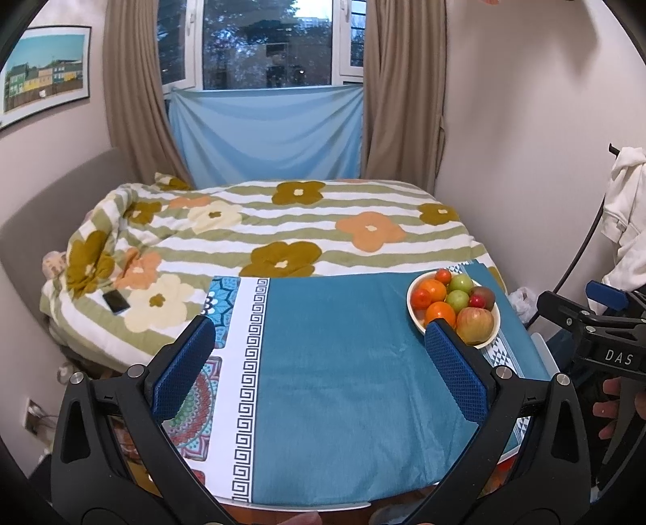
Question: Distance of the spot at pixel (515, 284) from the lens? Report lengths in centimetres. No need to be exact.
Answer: 88 centimetres

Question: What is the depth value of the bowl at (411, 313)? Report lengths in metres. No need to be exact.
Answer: 0.40 metres

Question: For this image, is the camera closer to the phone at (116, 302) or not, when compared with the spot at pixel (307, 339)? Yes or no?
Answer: no

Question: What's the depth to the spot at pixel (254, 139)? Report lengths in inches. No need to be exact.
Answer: 56 inches

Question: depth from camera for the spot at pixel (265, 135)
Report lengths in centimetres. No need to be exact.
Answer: 142 centimetres

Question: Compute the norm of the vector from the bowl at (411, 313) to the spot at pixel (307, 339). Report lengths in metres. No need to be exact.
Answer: 0.18 metres

